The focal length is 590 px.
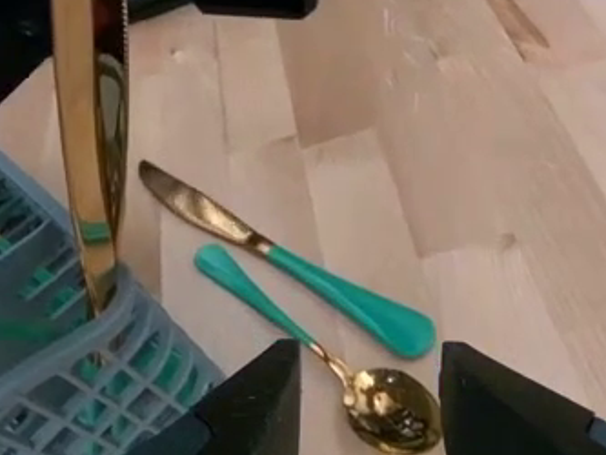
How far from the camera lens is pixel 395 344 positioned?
10.54 inches

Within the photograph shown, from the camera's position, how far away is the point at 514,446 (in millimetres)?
72

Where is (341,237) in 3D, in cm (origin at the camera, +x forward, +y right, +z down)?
(31.4, 2.0, 0.6)

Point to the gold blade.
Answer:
(84,133)

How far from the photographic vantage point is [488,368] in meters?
0.090

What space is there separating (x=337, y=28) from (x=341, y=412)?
27.4 centimetres

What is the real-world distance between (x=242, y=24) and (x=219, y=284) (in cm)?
22.8

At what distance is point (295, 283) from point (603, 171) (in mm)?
163

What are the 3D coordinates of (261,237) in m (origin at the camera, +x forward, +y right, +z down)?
(0.325, -0.023, 0.006)

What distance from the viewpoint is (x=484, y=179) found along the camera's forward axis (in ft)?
1.019

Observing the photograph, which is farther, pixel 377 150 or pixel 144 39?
pixel 144 39

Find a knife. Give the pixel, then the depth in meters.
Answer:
(253,246), 0.324 meters

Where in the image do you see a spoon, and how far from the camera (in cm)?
[393,414], 24.5 cm

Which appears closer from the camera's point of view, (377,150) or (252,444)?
(252,444)

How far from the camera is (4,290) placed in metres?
0.264

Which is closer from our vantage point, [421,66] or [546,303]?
[546,303]

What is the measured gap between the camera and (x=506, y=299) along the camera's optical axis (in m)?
0.268

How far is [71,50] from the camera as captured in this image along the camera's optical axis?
0.113 m

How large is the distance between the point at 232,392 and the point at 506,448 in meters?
0.037

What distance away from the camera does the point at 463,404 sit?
3.46 inches
